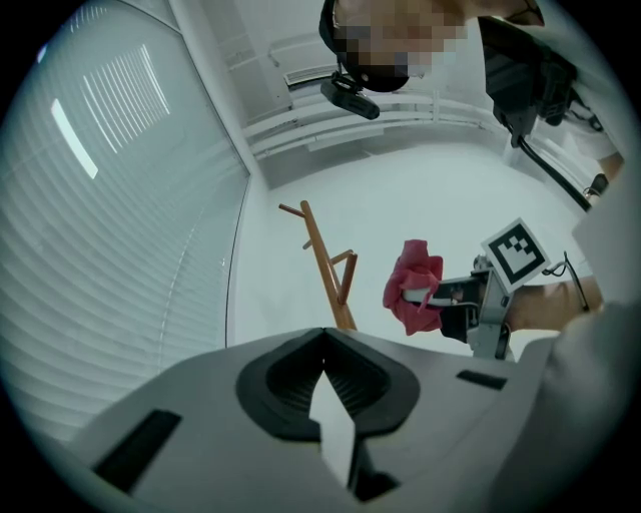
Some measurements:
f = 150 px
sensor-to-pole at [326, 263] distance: 32.3 cm
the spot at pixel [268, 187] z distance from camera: 118.8 cm
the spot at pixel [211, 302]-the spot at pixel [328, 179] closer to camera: the spot at pixel [211, 302]
